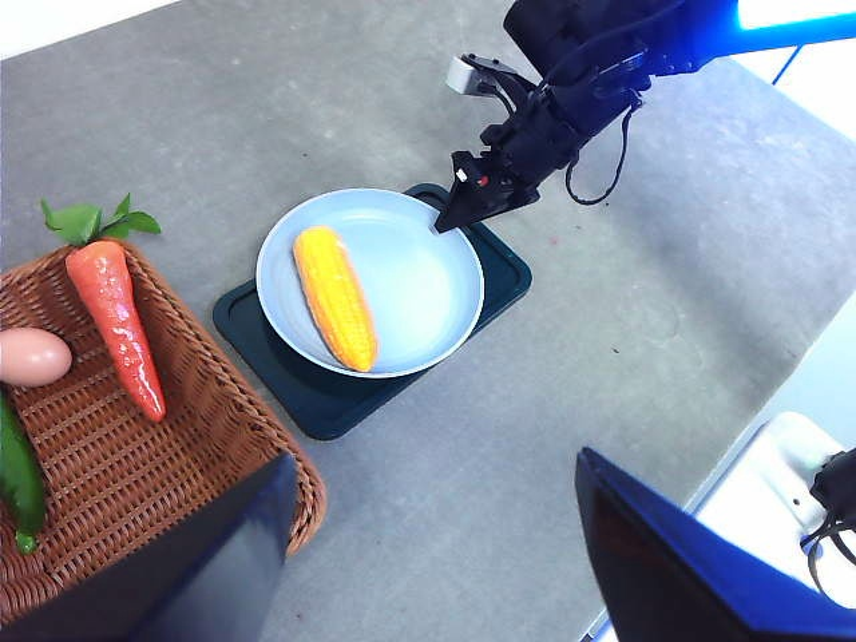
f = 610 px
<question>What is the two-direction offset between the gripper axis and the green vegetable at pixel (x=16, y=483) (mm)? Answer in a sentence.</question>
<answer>Move 281 millimeters left and 171 millimeters down to align with the green vegetable at pixel (x=16, y=483).</answer>
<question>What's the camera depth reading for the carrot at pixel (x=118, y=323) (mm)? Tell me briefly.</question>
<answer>Estimated at 453 millimeters.</answer>
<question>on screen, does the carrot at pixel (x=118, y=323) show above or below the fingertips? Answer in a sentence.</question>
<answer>In the image, the carrot at pixel (x=118, y=323) is above the fingertips.</answer>
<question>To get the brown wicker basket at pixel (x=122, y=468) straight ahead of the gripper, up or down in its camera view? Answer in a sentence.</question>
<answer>It's down.</answer>
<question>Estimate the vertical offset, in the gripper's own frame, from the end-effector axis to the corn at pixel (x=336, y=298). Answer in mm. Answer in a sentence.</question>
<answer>In the gripper frame, the vertical correction needed to align with the corn at pixel (x=336, y=298) is 92 millimeters down.</answer>
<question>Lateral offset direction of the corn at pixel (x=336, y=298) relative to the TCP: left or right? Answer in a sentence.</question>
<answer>It's left for the corn at pixel (x=336, y=298).</answer>
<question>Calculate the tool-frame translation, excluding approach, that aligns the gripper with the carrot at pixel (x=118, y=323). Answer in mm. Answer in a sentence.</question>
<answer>To center the carrot at pixel (x=118, y=323) on the tool axis, the gripper moves 238 millimeters left and 88 millimeters down.</answer>
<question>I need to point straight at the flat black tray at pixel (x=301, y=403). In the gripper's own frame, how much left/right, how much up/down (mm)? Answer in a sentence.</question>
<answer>The in-plane displacement from the gripper axis to the flat black tray at pixel (x=301, y=403) amounts to 113 millimeters left and 167 millimeters down.</answer>
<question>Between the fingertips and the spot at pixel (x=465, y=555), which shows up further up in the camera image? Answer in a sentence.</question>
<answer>In the camera image, the fingertips appear further up.</answer>
